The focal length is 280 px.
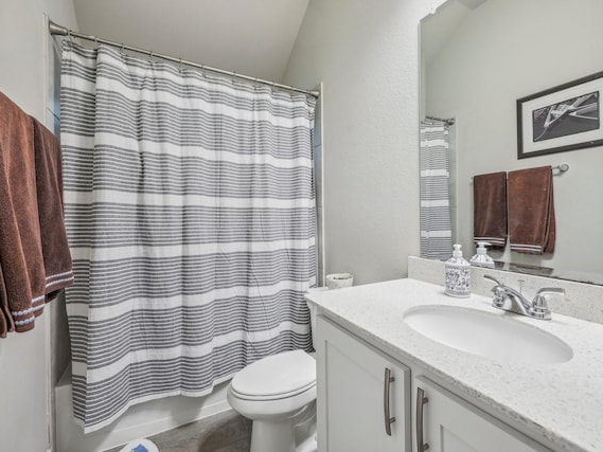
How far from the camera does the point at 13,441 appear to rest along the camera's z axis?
91cm

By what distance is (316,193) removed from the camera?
1967 mm

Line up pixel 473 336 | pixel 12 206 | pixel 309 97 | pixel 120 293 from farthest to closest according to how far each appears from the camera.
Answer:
pixel 309 97
pixel 120 293
pixel 473 336
pixel 12 206

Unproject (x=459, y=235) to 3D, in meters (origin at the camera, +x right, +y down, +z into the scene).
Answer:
(0.64, 0.04, 1.11)

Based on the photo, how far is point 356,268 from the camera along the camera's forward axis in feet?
5.31

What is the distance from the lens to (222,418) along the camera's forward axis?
162cm

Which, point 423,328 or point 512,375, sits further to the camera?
point 423,328

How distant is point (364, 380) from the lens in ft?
2.48

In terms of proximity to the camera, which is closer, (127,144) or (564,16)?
(564,16)

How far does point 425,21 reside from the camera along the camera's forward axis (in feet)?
3.89

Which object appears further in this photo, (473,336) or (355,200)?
(355,200)

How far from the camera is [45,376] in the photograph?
1212mm

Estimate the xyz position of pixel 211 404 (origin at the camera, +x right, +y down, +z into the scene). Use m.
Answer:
(-0.53, 1.05, 1.65)

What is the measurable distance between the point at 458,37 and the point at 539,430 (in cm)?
129

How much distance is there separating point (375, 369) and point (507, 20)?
47.6 inches

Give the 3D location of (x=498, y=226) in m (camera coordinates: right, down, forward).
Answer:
(0.71, 0.00, 0.99)

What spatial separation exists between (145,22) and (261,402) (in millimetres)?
2365

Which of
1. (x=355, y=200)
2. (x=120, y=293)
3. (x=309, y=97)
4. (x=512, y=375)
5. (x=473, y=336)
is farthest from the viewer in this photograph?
(x=309, y=97)

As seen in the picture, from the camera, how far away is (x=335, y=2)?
5.65ft

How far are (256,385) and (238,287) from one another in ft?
1.96

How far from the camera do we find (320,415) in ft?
3.17

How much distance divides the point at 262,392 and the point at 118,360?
72 cm

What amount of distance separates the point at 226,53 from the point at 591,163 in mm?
2277
